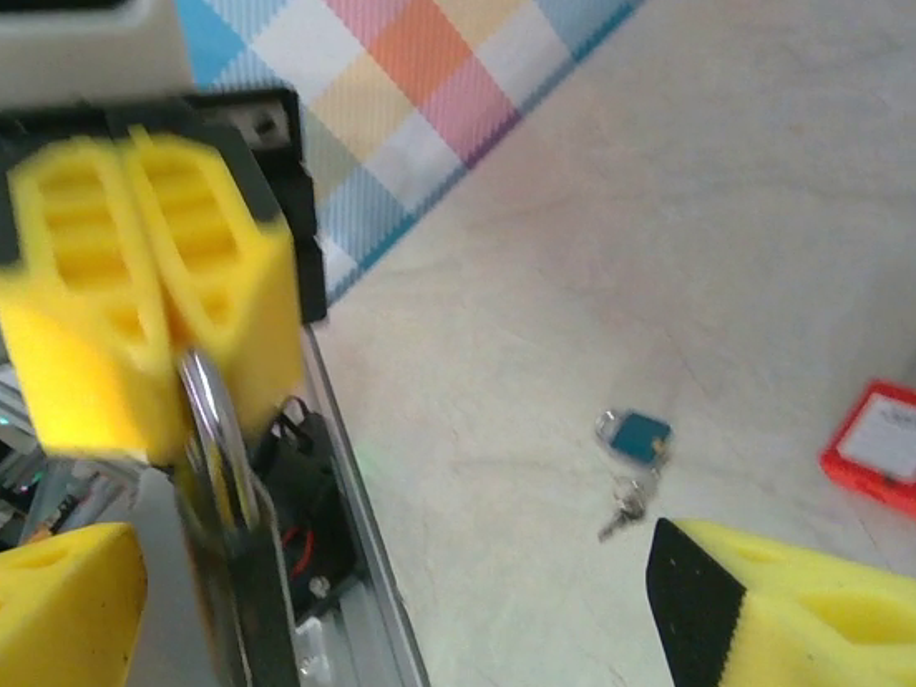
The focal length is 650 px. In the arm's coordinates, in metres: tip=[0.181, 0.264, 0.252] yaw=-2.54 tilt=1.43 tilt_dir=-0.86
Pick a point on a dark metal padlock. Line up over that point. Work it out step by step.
Dark metal padlock: at (248, 608)
Where the gripper would land: below the picture
Gap right in the picture ≈ -0.015 m
Gap up in the picture ≈ -0.008 m (measured parallel to the ground, though from here the point appears above the landing spot)
Picture right, in the arm's axes = (cos(yaw), sin(yaw)) = (cos(-2.54), sin(-2.54)) = (-0.824, -0.566)
Picture up, in the arm's axes = (-sin(yaw), cos(yaw)) = (0.566, -0.824)
Move = gap right × picture right + gap up × picture up = -0.015 × (-0.824, -0.566) + (-0.008) × (0.566, -0.824) = (0.008, 0.015) m
New position = tip + move = (0.181, 0.264) + (0.008, 0.015) = (0.189, 0.279) m
Distance to move = √(0.008² + 0.015²) = 0.017 m
Lined up before the move (within 0.02 m)? 0.017 < 0.02, so yes
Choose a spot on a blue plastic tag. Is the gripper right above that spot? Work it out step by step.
Blue plastic tag: at (629, 450)
Where the gripper would land: below the picture
Gap right in the picture ≈ -0.016 m
Gap up in the picture ≈ 0.186 m
Picture right, in the arm's axes = (cos(yaw), sin(yaw)) = (cos(-2.54), sin(-2.54)) = (-0.824, -0.566)
Picture up, in the arm's axes = (-sin(yaw), cos(yaw)) = (0.566, -0.824)
Move = gap right × picture right + gap up × picture up = -0.016 × (-0.824, -0.566) + 0.186 × (0.566, -0.824) = (0.118, -0.144) m
New position = tip + move = (0.181, 0.264) + (0.118, -0.144) = (0.299, 0.120) m
Distance to move = √(0.118² + (-0.144)²) = 0.186 m
Lined up (within 0.02 m)? 0.186 ≥ 0.02, so no
